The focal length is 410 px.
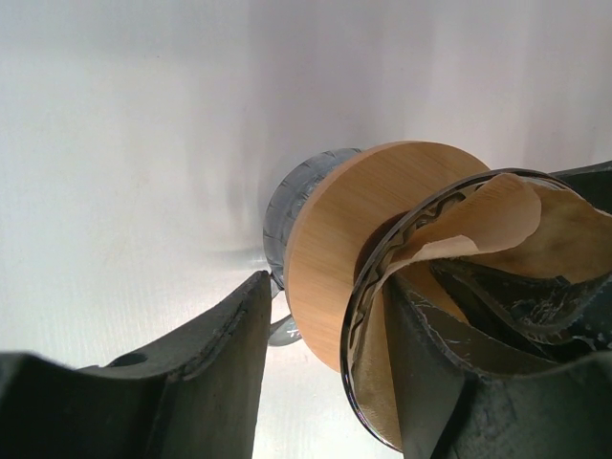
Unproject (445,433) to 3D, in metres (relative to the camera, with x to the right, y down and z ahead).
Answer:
(0.024, 0.035, 0.068)

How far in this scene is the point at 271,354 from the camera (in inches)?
12.00

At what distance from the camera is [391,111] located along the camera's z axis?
0.28 m

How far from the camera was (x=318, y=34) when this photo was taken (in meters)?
0.26

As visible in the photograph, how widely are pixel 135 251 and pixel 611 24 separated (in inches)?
15.20

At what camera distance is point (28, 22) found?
22.1 cm

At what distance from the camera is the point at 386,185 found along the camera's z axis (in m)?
0.18

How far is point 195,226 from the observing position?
268 millimetres

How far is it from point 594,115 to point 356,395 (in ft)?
1.08

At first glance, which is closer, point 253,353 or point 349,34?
point 253,353

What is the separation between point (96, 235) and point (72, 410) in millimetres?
238

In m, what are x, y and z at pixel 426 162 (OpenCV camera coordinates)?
(0.053, -0.030, 0.178)

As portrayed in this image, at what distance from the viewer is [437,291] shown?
14.4 centimetres

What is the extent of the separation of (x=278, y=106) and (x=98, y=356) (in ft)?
0.66

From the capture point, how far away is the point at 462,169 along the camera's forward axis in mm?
182

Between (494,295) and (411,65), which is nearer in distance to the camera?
(494,295)

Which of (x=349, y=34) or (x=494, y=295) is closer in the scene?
(x=494, y=295)
